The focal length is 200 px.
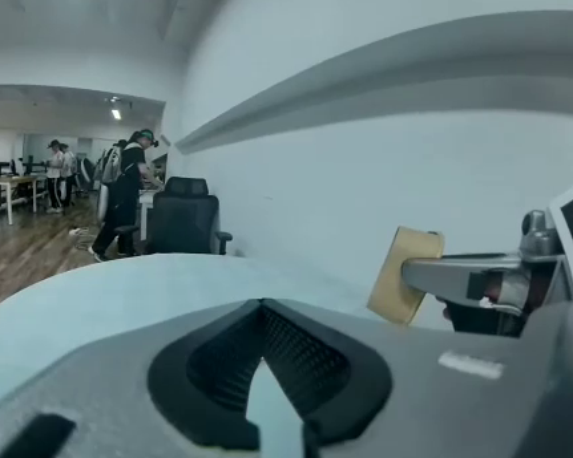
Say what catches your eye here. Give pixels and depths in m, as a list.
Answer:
- container (388, 294): 0.209 m
- office chair (181, 222): 1.359 m

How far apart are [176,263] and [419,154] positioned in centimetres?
87.2

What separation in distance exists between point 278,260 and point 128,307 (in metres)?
0.720

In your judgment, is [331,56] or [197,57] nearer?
[331,56]

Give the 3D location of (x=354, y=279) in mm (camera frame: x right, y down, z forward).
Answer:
(245, 182, 720)

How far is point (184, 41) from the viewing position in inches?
77.41

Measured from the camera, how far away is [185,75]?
2079mm

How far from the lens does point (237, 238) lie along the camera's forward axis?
132.2 cm

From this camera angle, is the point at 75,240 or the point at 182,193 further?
the point at 75,240

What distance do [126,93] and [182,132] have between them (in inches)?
48.35

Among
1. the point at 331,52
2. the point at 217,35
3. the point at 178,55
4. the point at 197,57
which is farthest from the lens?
the point at 178,55

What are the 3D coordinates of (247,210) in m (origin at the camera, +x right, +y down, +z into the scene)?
(-0.237, -0.114, 1.220)

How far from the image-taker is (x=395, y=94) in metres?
0.544

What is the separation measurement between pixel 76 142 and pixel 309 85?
19.920ft

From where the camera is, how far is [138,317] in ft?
1.203

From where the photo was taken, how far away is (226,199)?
143.7 cm

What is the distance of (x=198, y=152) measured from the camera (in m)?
1.954

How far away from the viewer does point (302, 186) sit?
0.883m
